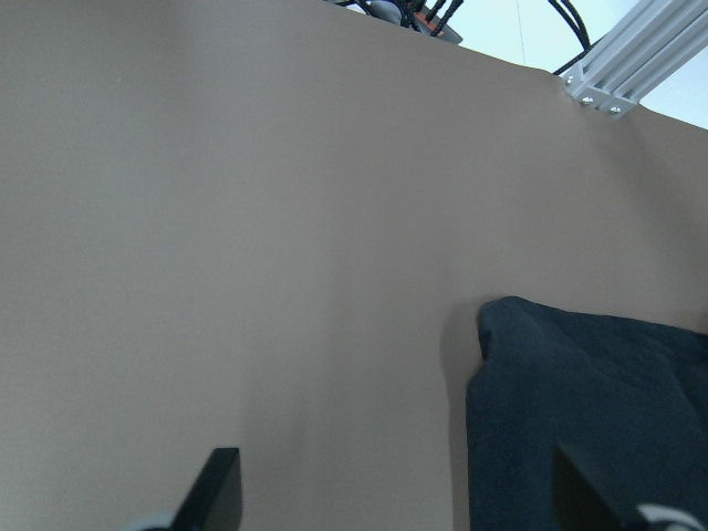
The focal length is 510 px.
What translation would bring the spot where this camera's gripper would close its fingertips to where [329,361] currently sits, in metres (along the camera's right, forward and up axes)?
(-0.030, 0.156, -0.001)

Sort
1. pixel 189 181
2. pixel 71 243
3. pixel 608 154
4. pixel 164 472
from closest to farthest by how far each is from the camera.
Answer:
1. pixel 164 472
2. pixel 71 243
3. pixel 189 181
4. pixel 608 154

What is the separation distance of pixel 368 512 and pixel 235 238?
183 millimetres

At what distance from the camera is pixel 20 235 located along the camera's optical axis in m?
0.28

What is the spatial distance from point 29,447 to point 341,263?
0.20m

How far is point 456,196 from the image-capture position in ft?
1.31

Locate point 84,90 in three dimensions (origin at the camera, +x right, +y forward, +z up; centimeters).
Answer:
(-17.6, 32.7, 11.2)

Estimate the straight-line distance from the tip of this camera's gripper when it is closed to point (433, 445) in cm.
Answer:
17.5

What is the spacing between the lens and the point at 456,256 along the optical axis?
379 mm

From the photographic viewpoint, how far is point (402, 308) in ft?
1.14

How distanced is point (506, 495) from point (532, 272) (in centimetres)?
16.7

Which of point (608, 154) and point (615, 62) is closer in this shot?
point (615, 62)

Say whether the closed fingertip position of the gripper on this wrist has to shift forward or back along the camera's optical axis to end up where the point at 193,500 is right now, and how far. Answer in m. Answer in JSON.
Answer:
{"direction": "back", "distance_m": 0.045}

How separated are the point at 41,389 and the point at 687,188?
561 mm

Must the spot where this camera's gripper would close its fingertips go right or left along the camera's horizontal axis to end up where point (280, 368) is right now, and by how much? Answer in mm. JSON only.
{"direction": "left", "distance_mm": 58}

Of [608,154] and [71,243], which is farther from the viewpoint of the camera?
[608,154]

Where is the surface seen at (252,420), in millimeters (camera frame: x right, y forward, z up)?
(-60, 289, -88)

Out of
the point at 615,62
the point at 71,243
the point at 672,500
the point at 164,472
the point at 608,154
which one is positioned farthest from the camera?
the point at 608,154

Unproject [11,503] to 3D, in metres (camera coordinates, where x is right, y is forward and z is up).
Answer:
(-0.164, 0.239, -0.113)

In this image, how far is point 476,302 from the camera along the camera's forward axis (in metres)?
0.37

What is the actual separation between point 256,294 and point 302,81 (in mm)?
175

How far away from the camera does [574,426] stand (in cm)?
34.8

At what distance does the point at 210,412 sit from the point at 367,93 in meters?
0.27

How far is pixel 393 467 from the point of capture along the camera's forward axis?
0.31 metres

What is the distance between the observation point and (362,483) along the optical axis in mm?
297

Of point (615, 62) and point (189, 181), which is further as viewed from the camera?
point (615, 62)

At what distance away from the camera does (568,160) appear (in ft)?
1.50
